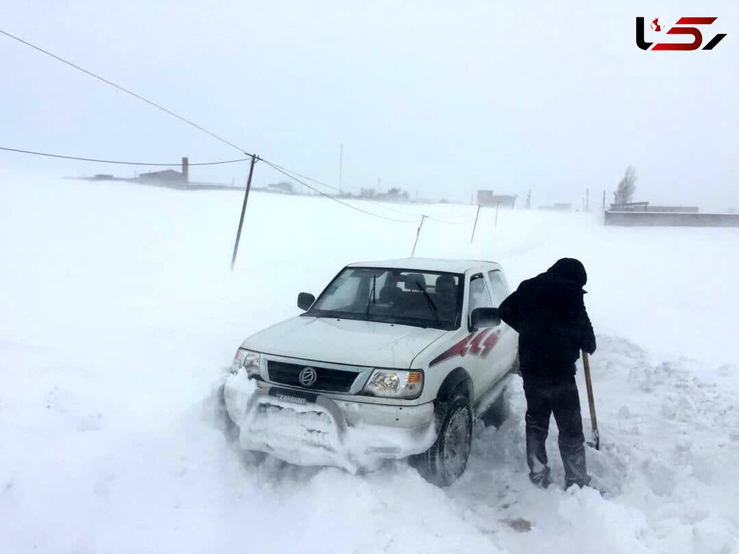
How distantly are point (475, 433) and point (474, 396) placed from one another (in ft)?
2.58

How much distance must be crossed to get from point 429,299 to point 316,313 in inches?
42.7

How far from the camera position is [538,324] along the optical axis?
14.5ft

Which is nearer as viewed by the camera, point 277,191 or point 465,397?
point 465,397

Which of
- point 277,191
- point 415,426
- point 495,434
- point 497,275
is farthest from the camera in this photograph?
point 277,191

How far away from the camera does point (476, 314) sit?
4945 mm

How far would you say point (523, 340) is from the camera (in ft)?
15.0

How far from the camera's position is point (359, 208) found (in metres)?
49.2

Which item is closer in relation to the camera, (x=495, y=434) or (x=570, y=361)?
(x=570, y=361)

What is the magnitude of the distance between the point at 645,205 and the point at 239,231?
191 ft

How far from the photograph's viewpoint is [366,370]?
402 centimetres

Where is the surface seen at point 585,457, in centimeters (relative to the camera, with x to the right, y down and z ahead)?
(179, 149, 476)

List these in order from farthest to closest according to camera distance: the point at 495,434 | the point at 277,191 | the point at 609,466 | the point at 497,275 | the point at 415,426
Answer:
the point at 277,191
the point at 497,275
the point at 495,434
the point at 609,466
the point at 415,426

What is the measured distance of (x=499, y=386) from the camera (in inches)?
235

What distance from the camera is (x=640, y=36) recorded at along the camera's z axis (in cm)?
1193

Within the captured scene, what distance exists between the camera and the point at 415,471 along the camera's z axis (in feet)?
13.4

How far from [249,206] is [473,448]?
3762cm

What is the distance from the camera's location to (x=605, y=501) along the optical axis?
12.7ft

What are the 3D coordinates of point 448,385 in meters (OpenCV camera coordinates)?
(0.60, 0.82, 4.36)

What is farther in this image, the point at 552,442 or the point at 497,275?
the point at 497,275

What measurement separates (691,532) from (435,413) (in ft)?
5.63

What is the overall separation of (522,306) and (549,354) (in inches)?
16.8

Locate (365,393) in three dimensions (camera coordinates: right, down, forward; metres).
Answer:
(-0.03, 0.80, 3.97)
